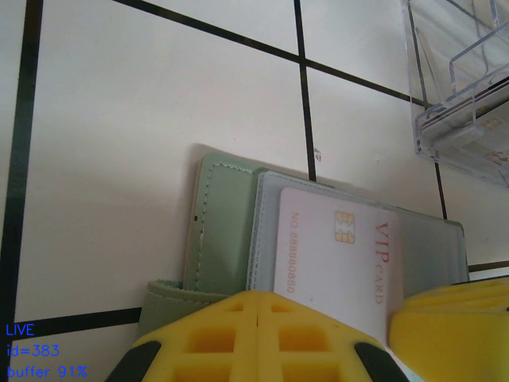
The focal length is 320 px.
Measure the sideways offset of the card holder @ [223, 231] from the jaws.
1.1 cm to the left

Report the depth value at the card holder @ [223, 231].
10.0 cm

